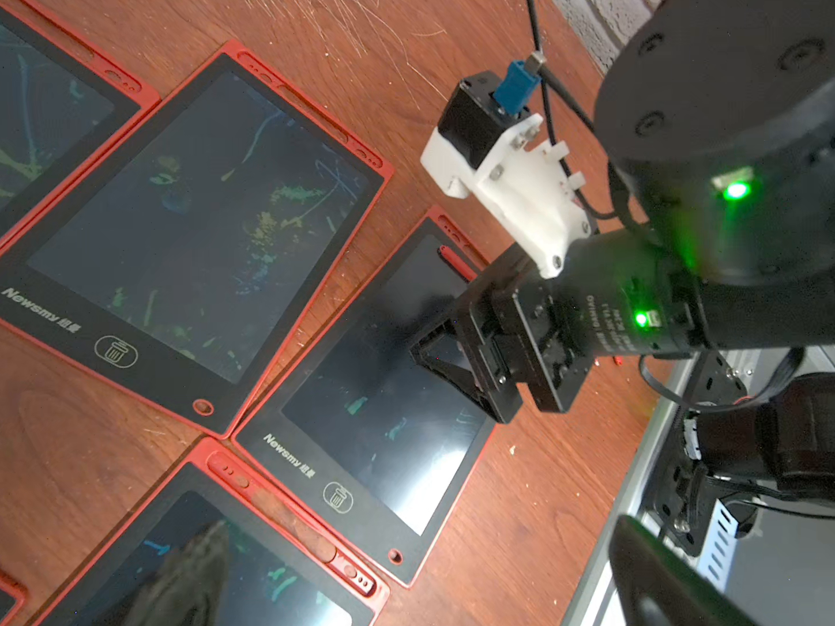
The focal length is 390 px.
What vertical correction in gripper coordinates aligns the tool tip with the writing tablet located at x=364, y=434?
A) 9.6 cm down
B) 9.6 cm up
A) 9.6 cm down
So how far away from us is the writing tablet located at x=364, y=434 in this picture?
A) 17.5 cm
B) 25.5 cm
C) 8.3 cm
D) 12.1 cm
B) 25.5 cm
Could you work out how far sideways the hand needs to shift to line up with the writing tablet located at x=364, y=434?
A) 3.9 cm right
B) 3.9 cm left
B) 3.9 cm left
